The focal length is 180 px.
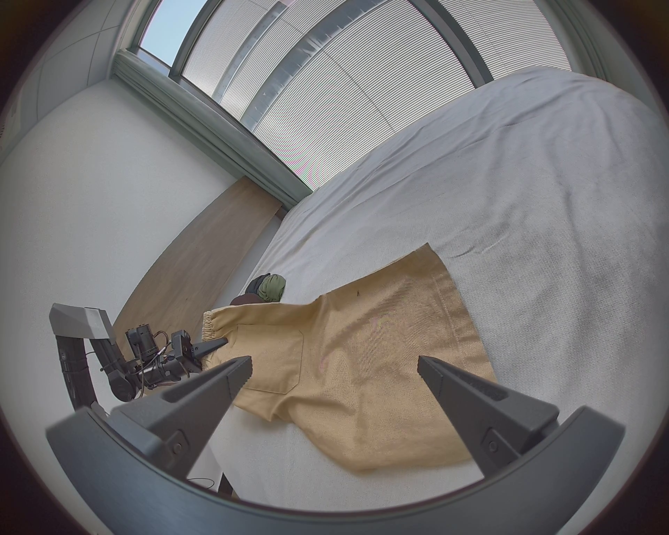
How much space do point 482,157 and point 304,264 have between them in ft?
1.727

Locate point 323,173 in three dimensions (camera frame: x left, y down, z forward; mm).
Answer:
(75, -697, 1246)

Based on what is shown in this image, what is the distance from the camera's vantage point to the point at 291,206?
1.387 metres

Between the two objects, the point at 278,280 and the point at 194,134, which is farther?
the point at 194,134

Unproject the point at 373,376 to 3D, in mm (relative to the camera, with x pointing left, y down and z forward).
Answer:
(-48, 132, 197)

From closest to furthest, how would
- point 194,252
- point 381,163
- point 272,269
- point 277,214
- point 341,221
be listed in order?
point 341,221
point 381,163
point 272,269
point 194,252
point 277,214

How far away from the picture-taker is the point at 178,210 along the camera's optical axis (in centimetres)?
87.8

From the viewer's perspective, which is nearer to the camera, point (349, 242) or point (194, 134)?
point (349, 242)

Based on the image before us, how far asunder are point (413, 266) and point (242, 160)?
1401 mm

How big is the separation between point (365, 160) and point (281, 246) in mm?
614

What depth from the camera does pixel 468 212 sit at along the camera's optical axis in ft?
0.740

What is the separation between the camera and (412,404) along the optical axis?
5.76 inches

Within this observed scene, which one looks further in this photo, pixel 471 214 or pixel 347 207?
pixel 347 207

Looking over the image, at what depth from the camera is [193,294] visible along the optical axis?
795mm

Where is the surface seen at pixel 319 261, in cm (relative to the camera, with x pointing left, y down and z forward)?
(3.9, -1.7, 48.4)

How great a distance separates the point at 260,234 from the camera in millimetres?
1181

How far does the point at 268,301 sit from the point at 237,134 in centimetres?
119.4

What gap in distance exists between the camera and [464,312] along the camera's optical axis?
159mm

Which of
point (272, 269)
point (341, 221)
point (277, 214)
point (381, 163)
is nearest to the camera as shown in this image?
point (341, 221)

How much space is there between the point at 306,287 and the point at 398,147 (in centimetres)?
66.0

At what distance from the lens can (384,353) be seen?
0.207 metres

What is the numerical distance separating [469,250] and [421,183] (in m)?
0.236

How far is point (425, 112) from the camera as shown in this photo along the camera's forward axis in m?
0.788
